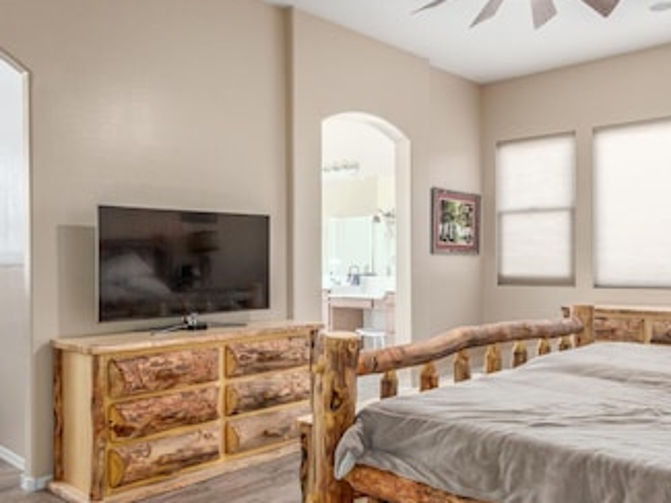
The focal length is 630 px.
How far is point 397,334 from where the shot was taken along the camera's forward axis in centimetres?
568

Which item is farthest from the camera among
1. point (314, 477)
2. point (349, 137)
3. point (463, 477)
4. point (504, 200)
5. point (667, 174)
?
point (349, 137)

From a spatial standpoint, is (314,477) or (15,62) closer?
(314,477)

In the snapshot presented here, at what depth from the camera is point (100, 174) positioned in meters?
3.82

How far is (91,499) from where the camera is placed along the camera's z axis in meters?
3.28

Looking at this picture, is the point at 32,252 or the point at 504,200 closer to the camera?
the point at 32,252

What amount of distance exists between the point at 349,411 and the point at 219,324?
6.60ft

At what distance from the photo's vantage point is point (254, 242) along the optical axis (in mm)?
4300

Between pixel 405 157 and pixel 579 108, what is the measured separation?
5.47 ft

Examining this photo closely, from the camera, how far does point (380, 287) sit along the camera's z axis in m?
7.42

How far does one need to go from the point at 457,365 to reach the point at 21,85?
2.80 meters

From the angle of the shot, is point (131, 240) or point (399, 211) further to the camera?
point (399, 211)

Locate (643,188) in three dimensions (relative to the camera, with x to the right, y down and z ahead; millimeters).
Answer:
(2665, -545, 5203)

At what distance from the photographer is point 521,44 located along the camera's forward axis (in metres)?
5.20

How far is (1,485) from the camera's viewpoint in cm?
372

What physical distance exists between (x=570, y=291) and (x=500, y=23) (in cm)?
244

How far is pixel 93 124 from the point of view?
3.79 metres

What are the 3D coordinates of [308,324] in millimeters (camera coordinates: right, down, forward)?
(-158, 484, 4191)

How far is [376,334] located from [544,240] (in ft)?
7.03

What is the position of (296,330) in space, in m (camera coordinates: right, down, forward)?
(-0.23, 0.51, 4.09)

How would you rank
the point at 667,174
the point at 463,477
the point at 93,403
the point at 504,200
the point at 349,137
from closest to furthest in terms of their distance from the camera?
the point at 463,477 < the point at 93,403 < the point at 667,174 < the point at 504,200 < the point at 349,137

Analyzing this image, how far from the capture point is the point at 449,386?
2.56 meters

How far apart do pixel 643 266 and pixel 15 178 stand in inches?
184
